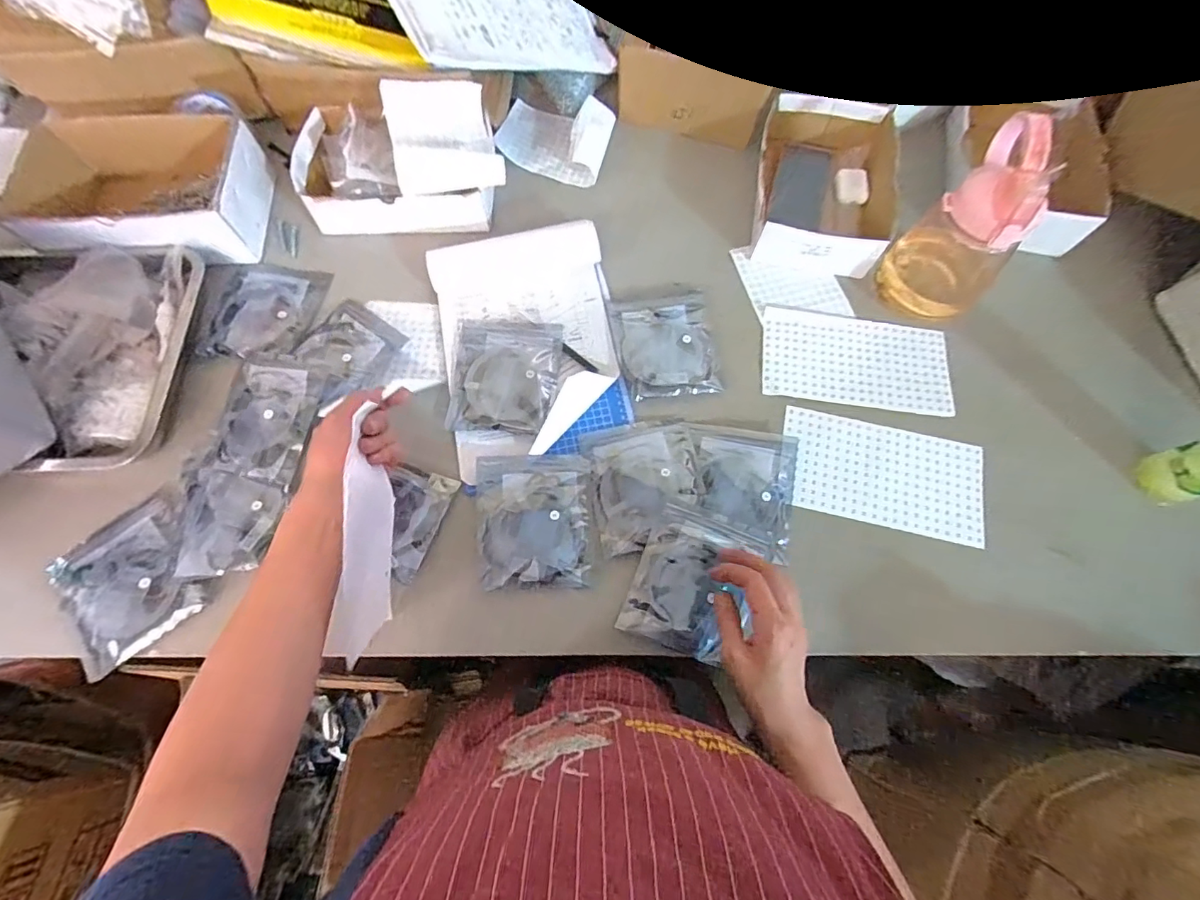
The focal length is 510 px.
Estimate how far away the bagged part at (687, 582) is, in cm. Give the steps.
Edges: (719, 516), (667, 650)
Physical size: about 15.1 cm
Size in pixels = sqrt((719 - 667)^2 + (650 - 516)^2) = 144 px
Depth = focal length * physical size / size in pixels = 510 * 15.1 / 144 = 53.5 cm
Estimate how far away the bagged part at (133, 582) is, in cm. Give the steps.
Edges: (83, 668), (218, 578)
Physical size: about 17.1 cm
Size in pixels = sqrt((218 - 83)^2 + (668 - 578)^2) = 162 px
Depth = focal length * physical size / size in pixels = 510 * 17.1 / 162 = 53.8 cm
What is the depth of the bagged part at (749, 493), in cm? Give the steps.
Edges: (765, 432), (765, 557)
Physical size: about 14.2 cm
Size in pixels = 557 - 432 = 125 px
Depth = focal length * physical size / size in pixels = 510 * 14.2 / 125 = 57.9 cm
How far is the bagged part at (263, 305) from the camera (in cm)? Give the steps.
Edges: (194, 353), (331, 274)
Physical size: about 20.3 cm
Size in pixels = sqrt((331 - 194)^2 + (353 - 274)^2) = 158 px
Depth = focal length * physical size / size in pixels = 510 * 20.3 / 158 = 65.5 cm
